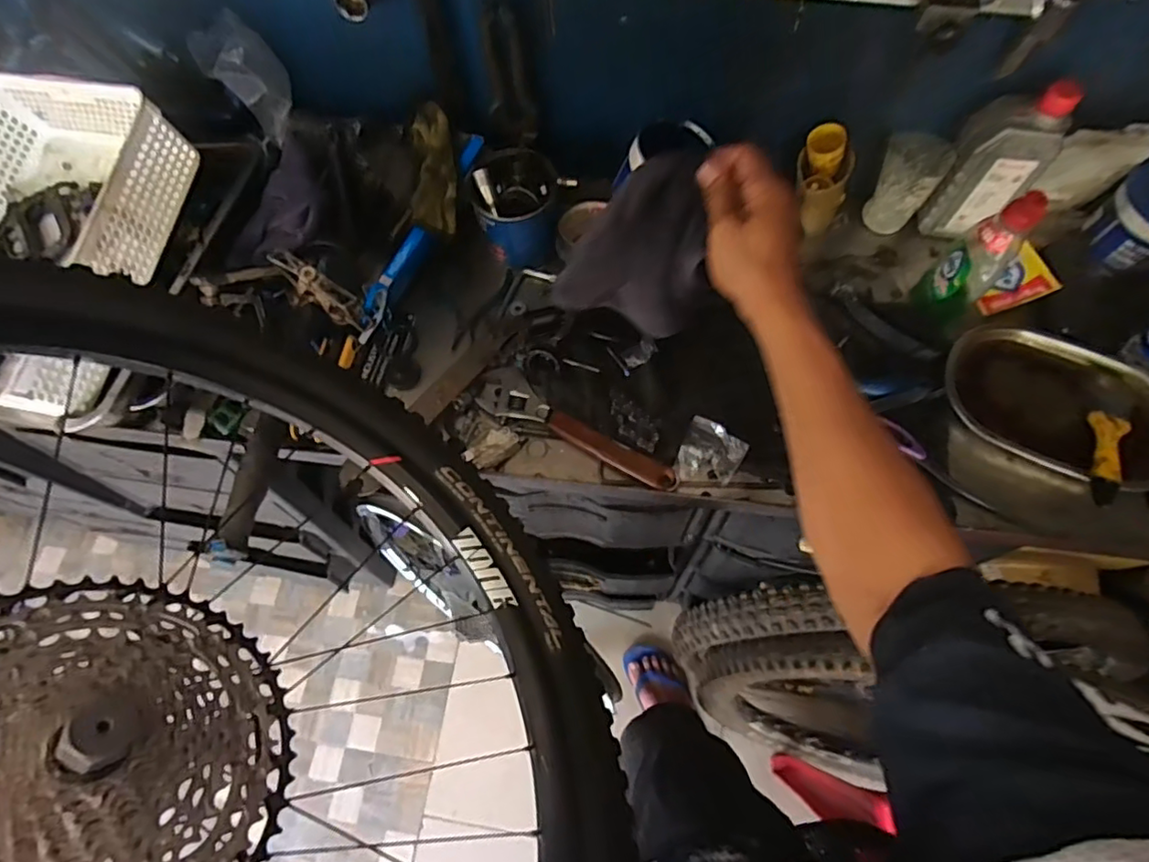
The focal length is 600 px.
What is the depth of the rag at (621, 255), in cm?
50.9
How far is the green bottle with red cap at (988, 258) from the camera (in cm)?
61.7
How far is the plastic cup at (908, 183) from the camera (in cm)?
70.0
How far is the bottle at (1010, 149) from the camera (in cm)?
64.5
